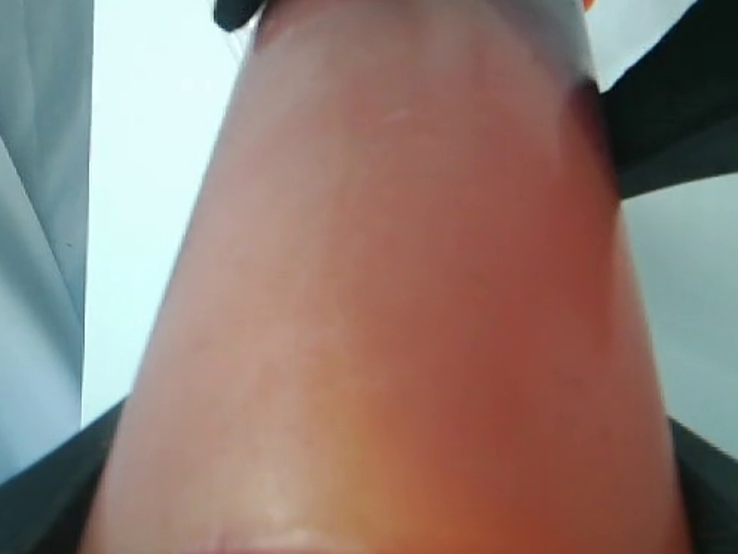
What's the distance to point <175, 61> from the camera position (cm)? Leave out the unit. 42.5
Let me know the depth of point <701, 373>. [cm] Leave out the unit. 24.6
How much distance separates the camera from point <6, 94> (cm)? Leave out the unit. 90.6
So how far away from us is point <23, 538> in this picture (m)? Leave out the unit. 0.075
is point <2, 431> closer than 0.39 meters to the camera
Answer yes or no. No.
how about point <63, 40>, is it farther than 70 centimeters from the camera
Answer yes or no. Yes.
